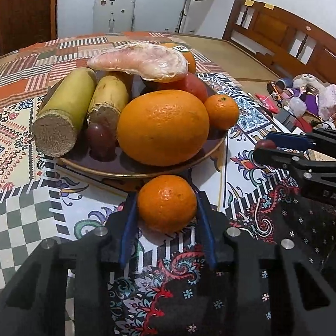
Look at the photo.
### How far apart are the pomelo segment at pixel 141,61 and the wooden bench at pixel 287,33 in real space, point to point? A rough figure will do.
About 1.38 meters

### Looking at the picture, what's the actual width of the small mandarin at pixel 167,202? A rough figure will do.
About 0.04 meters

### Which one is deeper in the image, the pomelo segment at pixel 141,61 or the small mandarin at pixel 167,202?
The pomelo segment

